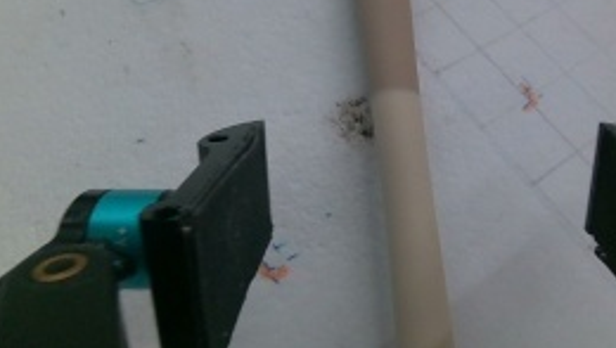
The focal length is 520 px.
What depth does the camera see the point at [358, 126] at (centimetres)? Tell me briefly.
The camera is separated from the point at [358, 126] by 15.8 centimeters.
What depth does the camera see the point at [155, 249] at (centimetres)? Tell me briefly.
The camera is separated from the point at [155, 249] by 7.2 centimeters.
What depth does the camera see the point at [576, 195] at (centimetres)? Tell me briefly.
The camera is separated from the point at [576, 195] by 14.7 centimeters.
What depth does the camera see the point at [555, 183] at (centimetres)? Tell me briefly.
The camera is separated from the point at [555, 183] by 14.8 centimeters.
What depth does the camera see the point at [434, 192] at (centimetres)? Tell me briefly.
The camera is separated from the point at [434, 192] by 14.9 centimeters.
